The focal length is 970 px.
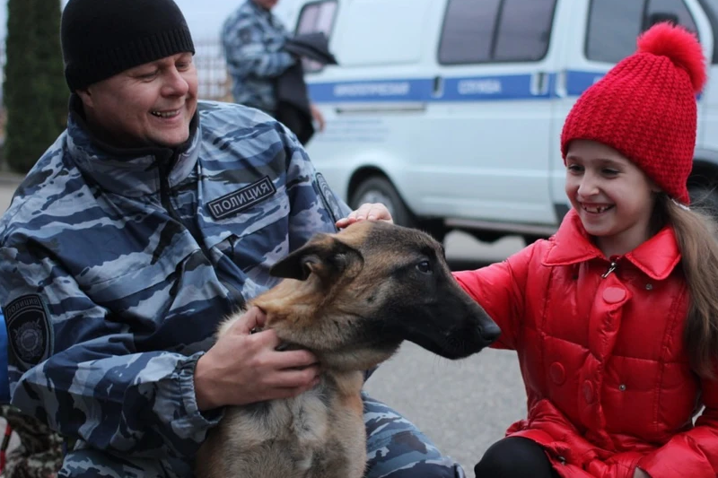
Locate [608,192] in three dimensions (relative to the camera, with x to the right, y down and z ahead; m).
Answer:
(0.70, -0.13, 2.69)

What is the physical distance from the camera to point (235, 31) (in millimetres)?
8496

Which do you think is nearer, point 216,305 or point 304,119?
point 216,305

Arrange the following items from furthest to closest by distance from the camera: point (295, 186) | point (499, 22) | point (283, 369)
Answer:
point (499, 22)
point (295, 186)
point (283, 369)

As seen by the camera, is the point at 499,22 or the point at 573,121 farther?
the point at 499,22

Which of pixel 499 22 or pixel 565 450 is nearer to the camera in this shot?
pixel 565 450

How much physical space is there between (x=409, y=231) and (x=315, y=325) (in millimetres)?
397

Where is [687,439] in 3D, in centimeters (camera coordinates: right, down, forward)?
(88, 54, 258)

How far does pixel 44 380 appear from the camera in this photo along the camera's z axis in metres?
2.59

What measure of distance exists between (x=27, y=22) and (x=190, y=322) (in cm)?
1895

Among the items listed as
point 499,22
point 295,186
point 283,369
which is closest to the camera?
point 283,369

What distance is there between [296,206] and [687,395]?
133cm

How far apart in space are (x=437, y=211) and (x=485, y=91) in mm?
1225

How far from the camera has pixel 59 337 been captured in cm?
263

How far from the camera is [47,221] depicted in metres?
2.72

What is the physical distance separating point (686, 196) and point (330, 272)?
1.05 m

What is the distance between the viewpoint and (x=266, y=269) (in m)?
3.03

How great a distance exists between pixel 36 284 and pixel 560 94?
5673 mm

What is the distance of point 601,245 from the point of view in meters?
2.85

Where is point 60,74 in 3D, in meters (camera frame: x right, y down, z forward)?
(-6.37, -3.51, 20.81)

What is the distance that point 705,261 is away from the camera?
2.64 metres

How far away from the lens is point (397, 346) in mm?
2758

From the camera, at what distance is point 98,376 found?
2554 millimetres
